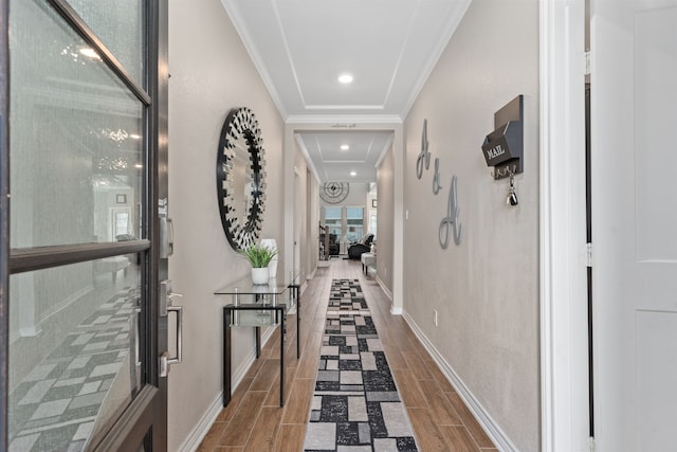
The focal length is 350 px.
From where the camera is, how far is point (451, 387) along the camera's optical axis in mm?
2430

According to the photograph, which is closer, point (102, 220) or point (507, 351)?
point (102, 220)

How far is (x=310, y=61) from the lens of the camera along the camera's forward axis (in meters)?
3.18

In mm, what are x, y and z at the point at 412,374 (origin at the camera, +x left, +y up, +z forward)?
(-560, -1127, 2662)

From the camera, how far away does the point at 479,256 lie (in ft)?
6.68

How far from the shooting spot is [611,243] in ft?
4.17

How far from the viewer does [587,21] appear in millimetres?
1490

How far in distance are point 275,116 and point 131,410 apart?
3687 millimetres

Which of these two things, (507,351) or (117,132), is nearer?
(117,132)

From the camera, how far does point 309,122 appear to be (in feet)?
15.4

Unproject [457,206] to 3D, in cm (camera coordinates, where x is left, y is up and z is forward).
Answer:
(-82, 13, 241)

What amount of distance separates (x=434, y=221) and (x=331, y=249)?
10.8 metres

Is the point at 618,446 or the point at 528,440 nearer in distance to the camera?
the point at 618,446

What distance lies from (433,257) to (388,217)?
2.94 metres

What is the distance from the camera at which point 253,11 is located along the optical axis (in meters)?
2.42

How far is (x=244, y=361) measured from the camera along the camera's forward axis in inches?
105

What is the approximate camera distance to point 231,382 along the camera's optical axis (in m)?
2.27

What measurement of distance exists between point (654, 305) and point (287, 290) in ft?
6.85

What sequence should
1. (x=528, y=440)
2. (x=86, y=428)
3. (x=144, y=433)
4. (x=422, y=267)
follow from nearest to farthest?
(x=86, y=428)
(x=144, y=433)
(x=528, y=440)
(x=422, y=267)

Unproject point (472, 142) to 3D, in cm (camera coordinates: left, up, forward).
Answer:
(-83, 52, 217)

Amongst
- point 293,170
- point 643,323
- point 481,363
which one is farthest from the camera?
point 293,170

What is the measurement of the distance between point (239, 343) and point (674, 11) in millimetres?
2803

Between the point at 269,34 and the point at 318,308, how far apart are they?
11.0ft
